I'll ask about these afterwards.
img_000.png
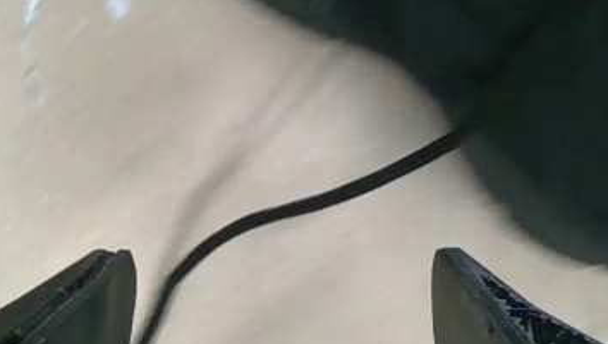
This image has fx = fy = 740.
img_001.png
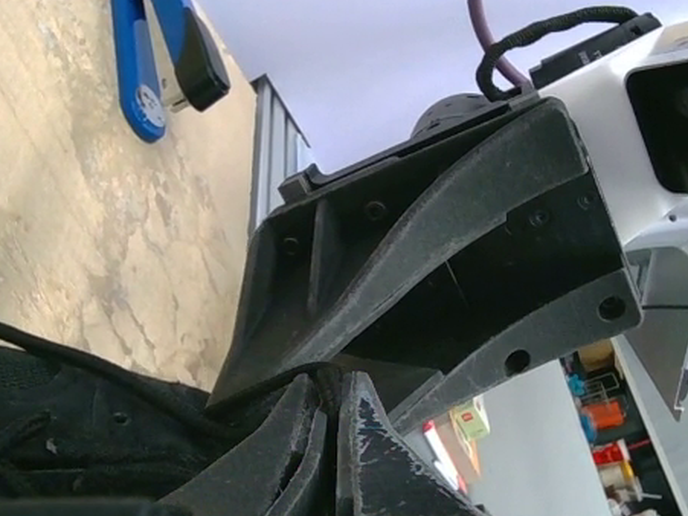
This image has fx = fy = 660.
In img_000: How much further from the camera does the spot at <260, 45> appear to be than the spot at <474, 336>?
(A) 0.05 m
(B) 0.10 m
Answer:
B
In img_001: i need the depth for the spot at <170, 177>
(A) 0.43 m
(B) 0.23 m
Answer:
A
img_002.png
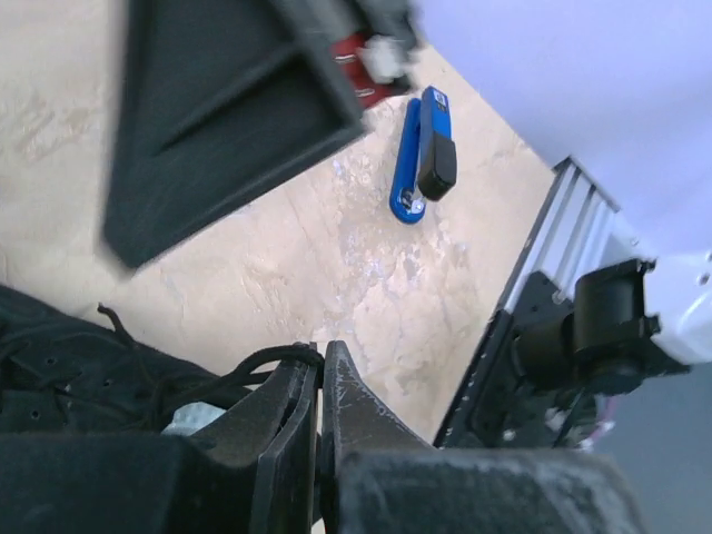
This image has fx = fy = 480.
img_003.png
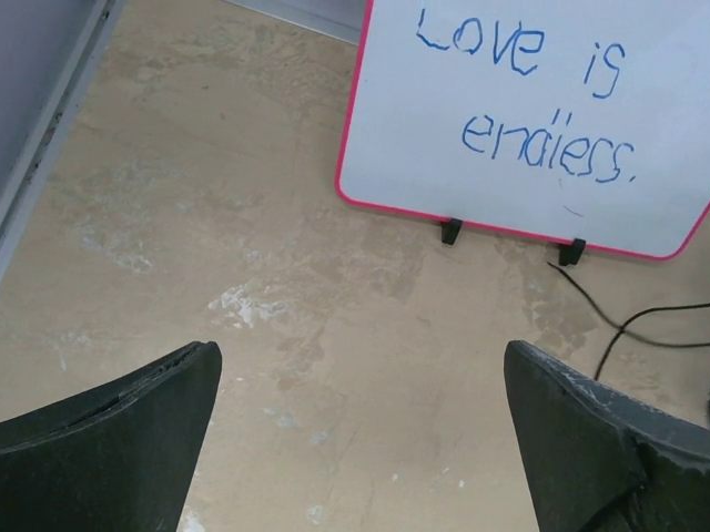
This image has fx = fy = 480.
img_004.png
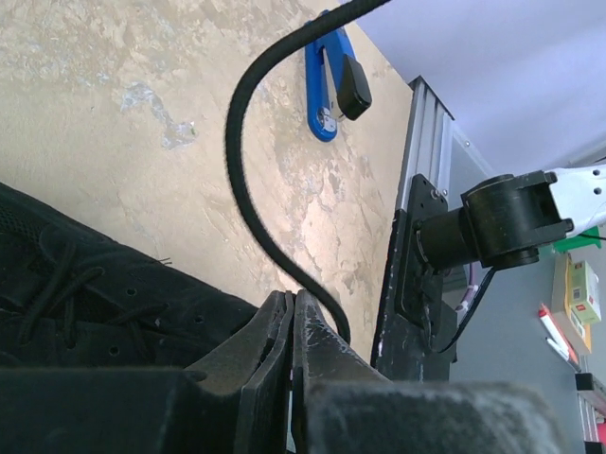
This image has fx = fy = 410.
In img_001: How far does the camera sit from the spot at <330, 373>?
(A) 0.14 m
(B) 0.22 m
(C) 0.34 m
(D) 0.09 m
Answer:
A
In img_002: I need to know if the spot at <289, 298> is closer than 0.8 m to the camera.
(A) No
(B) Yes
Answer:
B
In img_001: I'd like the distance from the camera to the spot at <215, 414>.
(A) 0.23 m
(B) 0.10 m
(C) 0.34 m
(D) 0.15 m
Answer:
D
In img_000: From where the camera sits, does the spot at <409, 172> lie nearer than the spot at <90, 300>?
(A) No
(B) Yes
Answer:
A
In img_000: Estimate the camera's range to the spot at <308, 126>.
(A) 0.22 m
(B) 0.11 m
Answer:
A
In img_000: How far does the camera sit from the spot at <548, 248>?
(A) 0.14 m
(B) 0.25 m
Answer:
B
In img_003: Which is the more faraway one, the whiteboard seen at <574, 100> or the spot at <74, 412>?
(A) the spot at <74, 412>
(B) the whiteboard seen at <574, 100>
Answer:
B
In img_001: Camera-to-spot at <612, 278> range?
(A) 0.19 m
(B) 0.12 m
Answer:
A
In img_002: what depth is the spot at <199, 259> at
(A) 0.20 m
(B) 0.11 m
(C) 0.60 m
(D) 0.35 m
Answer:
D
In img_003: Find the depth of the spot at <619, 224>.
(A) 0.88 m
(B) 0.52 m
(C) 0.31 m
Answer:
B
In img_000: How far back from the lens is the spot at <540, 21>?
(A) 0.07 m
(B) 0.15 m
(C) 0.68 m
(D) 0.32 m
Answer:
B
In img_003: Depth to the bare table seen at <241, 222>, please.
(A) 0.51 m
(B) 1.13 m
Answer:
A
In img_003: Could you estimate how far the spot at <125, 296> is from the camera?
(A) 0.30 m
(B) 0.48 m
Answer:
B
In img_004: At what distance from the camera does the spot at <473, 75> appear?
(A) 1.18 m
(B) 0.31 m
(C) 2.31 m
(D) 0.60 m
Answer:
D
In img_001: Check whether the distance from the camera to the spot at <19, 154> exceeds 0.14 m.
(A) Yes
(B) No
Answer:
A
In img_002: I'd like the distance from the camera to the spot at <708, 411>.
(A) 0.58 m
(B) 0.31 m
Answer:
A
